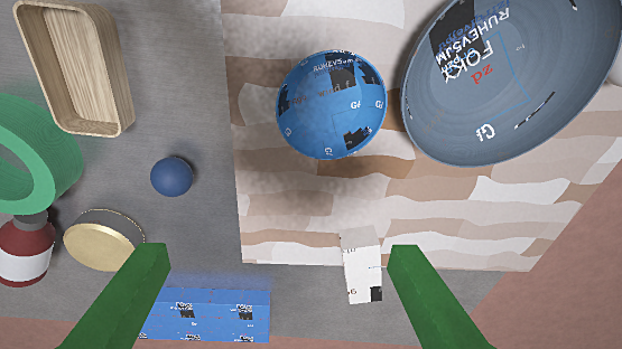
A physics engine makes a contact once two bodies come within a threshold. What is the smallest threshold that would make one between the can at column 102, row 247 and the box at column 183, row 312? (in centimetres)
About 7.3 cm.
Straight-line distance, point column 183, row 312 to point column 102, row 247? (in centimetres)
About 16.4 cm.
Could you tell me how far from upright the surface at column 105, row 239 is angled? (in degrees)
About 89°.
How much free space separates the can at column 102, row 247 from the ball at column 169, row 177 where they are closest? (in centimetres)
About 8.6 cm.
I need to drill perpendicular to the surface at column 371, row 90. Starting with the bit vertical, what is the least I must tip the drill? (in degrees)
About 52°.
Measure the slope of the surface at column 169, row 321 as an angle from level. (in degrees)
About 0°.
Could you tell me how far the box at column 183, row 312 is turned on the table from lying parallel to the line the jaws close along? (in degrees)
About 1°.
